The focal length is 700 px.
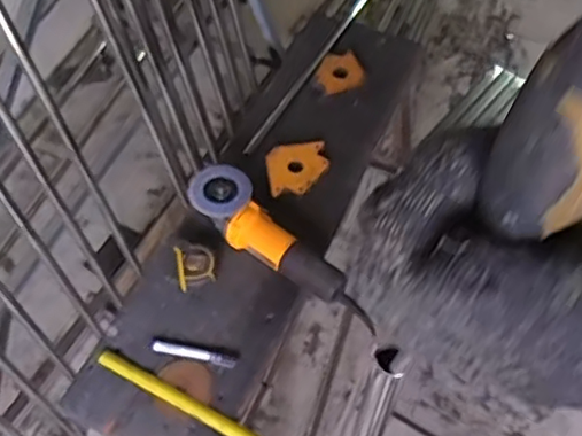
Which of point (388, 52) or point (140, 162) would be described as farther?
point (140, 162)

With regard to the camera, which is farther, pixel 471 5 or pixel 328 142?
pixel 471 5

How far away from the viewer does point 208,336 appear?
3.445 feet

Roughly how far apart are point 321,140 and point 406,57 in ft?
1.021

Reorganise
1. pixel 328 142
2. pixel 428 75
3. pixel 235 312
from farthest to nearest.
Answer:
pixel 428 75
pixel 328 142
pixel 235 312

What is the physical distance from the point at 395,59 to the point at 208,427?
0.815 meters

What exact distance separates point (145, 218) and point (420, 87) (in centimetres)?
80.6

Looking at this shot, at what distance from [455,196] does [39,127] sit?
0.922 metres

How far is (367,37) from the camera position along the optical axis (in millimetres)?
1407

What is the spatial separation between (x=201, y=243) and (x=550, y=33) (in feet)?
4.448

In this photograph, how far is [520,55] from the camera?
1.925 metres

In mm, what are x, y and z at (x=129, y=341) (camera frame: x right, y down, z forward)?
(-239, 183, 1045)

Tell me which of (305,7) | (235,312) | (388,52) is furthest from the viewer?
(305,7)

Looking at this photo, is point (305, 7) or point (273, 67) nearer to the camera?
point (273, 67)

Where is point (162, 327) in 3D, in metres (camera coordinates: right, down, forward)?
(-0.192, 0.164, 1.054)

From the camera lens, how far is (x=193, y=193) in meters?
1.081

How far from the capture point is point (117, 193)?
5.617ft

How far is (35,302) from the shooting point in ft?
4.839

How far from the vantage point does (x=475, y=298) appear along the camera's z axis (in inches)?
6.88

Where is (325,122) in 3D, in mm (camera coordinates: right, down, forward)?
(63, -175, 1282)

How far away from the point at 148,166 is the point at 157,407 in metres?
0.854

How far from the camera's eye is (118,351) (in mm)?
1038

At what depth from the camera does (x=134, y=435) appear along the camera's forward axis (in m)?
0.974
